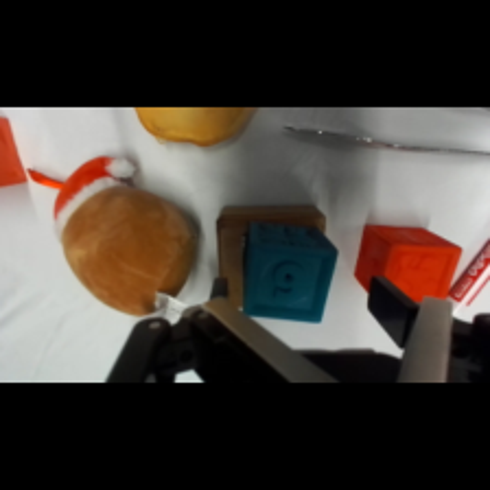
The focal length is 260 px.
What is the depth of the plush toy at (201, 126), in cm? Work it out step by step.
Actual span ≈ 7.1 cm
Opposite edges: (147, 126), (241, 126)
Apparent span = 241 − 147 = 94 px
Depth = focal length × actual span ÷ apparent span = 260 × 7.1 ÷ 94 = 19.6 cm
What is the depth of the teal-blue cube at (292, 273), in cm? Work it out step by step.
Actual span ≈ 5.7 cm
Opposite edges: (245, 268), (330, 277)
Apparent span = √((330 − 245)² + (277 − 268)²) = 85 px
Depth = focal length × actual span ÷ apparent span = 260 × 5.7 ÷ 85 = 17.4 cm
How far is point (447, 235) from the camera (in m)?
0.254
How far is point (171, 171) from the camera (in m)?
0.239
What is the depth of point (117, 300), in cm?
20.4
